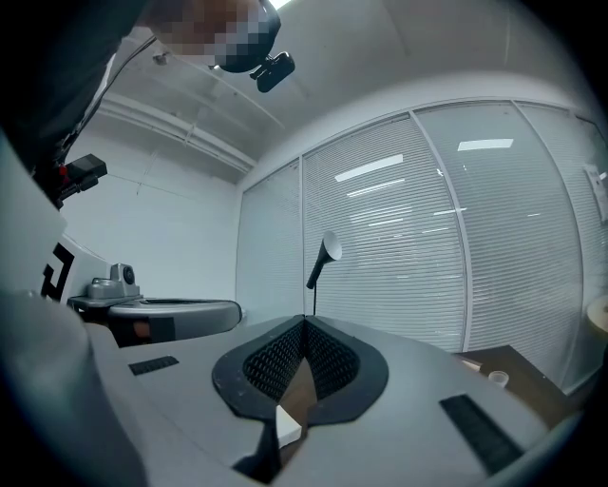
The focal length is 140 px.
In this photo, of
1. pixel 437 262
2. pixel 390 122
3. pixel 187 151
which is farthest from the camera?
pixel 187 151

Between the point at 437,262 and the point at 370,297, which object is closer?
the point at 437,262

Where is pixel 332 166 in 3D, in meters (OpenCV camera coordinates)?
(0.229, -0.620, 1.067)

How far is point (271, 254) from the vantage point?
1.306m

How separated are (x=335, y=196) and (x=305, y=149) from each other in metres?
0.651

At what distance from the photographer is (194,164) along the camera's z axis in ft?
5.078

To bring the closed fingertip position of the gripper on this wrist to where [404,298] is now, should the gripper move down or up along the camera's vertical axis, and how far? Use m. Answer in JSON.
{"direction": "down", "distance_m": 0.245}

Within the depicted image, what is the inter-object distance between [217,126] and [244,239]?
183.6cm

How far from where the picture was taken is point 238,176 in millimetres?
2022

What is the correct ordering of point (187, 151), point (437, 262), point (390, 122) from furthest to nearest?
1. point (187, 151)
2. point (390, 122)
3. point (437, 262)

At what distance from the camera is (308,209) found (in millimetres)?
1146

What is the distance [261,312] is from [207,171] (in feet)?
6.547

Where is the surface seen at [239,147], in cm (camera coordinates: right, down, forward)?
(-104.7, -154.7, 195.0)

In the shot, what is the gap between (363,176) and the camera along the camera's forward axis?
906 mm

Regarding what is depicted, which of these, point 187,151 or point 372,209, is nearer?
point 372,209

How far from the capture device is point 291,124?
1.505m

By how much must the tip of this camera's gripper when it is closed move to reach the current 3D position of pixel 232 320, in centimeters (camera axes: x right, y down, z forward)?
(-5.7, 1.5, 0.4)

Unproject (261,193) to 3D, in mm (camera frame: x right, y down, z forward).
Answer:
(-496, -578, 1570)

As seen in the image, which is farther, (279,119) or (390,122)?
(279,119)

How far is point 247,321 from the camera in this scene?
1.368m

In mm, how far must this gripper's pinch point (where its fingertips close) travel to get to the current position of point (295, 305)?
1051

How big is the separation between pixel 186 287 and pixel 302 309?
1.298 meters

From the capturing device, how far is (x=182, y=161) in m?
1.422

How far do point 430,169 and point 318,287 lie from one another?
3.486 feet

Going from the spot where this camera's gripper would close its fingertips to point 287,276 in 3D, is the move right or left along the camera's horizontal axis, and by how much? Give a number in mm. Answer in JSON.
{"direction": "left", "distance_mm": 135}

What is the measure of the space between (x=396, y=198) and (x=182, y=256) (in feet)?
6.678

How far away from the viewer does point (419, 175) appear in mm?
686
